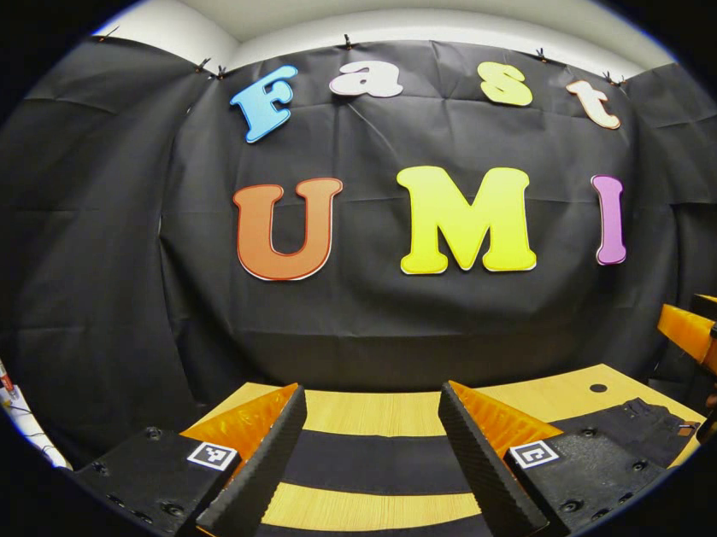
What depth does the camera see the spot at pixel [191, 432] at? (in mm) 74
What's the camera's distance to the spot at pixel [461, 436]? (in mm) 92
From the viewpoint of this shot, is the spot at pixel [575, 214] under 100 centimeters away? yep
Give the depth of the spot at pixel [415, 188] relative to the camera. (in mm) 649
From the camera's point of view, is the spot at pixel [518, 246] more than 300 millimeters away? yep
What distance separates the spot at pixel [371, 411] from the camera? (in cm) 63
